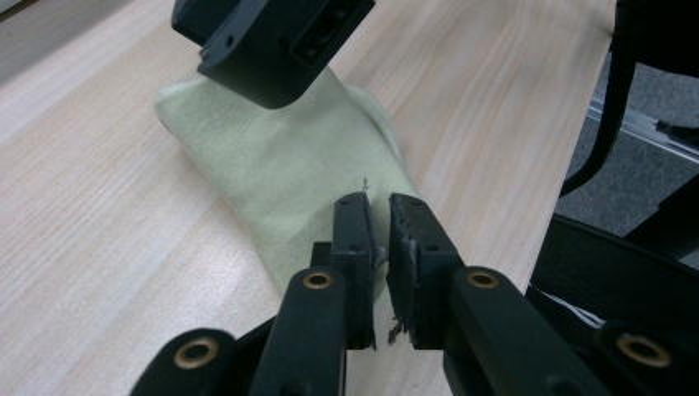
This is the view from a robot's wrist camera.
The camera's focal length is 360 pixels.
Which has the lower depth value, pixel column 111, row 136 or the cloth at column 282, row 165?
The cloth at column 282, row 165 is nearer the lens.
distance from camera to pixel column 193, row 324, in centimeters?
Roughly 11.1cm.
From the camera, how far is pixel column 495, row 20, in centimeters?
That's 19.0cm.
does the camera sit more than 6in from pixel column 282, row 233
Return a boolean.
false
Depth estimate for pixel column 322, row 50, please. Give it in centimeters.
Approximately 8.7cm.
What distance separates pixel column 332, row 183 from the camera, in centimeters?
Approximately 10.9cm.
